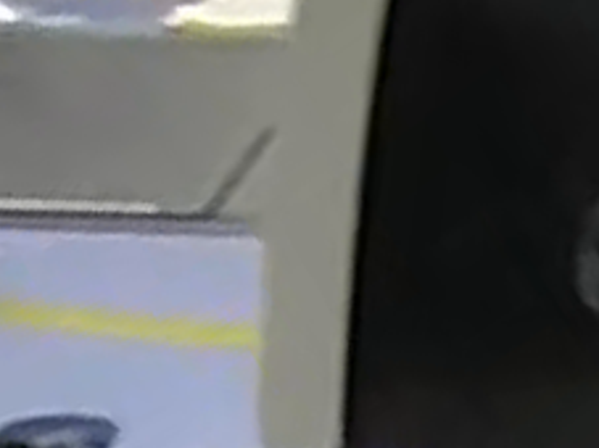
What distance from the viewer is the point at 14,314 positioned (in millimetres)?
846

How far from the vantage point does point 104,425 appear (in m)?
0.732

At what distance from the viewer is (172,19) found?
1.874 meters

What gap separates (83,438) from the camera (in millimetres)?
735

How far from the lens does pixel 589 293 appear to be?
647 millimetres

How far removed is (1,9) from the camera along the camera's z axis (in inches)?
78.78

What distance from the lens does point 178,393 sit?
74.8cm
